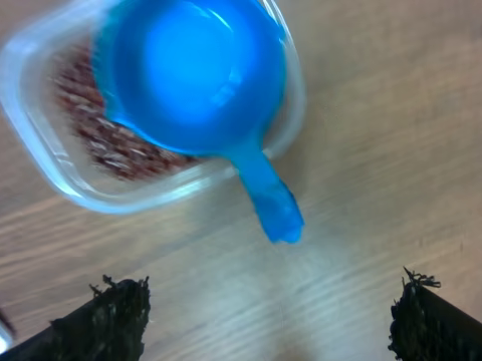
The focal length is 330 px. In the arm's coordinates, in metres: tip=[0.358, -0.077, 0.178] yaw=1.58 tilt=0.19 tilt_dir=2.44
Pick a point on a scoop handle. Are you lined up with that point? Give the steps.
Scoop handle: pixel (271, 196)
Where the gripper would land: (254, 182)
Error right in the picture ≈ 0.011 m
Error up in the picture ≈ -0.009 m
Picture right, in the arm's axes = (cos(yaw), sin(yaw)) = (cos(1.58), sin(1.58)) = (-0.009, 1.000)
Picture up, in the arm's axes = (-sin(yaw), cos(yaw)) = (-1.000, -0.009)
Move = error right * picture right + error up * picture up = 0.011 * (-0.009, 1.000) + (-0.009) * (-1.000, -0.009) = (0.009, 0.011) m
Target = tip + move = (0.358, -0.077) + (0.009, 0.011) = (0.367, -0.066) m
Length of the move = sqrt(0.009^2 + 0.011^2) = 0.014 m
Lined up (within 0.02 m)? 0.014 < 0.02, so yes
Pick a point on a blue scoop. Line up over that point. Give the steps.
Blue scoop: pixel (191, 56)
Where the gripper would land: (254, 182)
Error right in the picture ≈ -0.037 m
Error up in the picture ≈ 0.076 m
Picture right, in the arm's axes = (cos(yaw), sin(yaw)) = (cos(1.58), sin(1.58)) = (-0.009, 1.000)
Picture up, in the arm's axes = (-sin(yaw), cos(yaw)) = (-1.000, -0.009)
Move = error right * picture right + error up * picture up = -0.037 * (-0.009, 1.000) + 0.076 * (-1.000, -0.009) = (-0.076, -0.038) m
Target = tip + move = (0.358, -0.077) + (-0.076, -0.038) = (0.282, -0.115) m
Length of the move = sqrt((-0.076)^2 + (-0.038)^2) = 0.085 m
Lined up already (within 0.02 m)? 0.085 >= 0.02, so no
